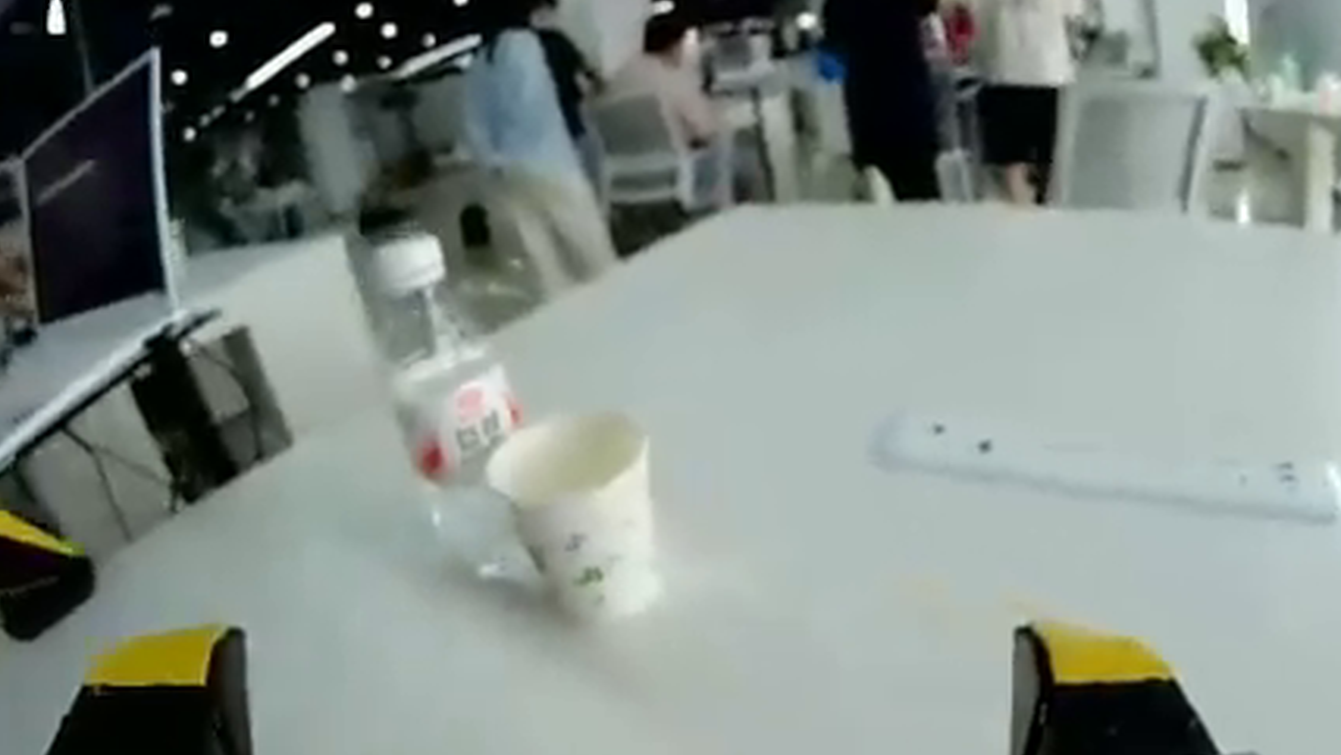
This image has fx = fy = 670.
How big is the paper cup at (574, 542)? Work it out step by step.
Physical size ≈ 9.3 cm
Edge pixels: (563, 417), (581, 616)
Size in pixels = √((581 - 563)² + (616 - 417)²) = 200 px
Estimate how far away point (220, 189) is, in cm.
404.1
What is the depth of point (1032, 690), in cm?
7.8
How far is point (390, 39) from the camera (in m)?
4.87
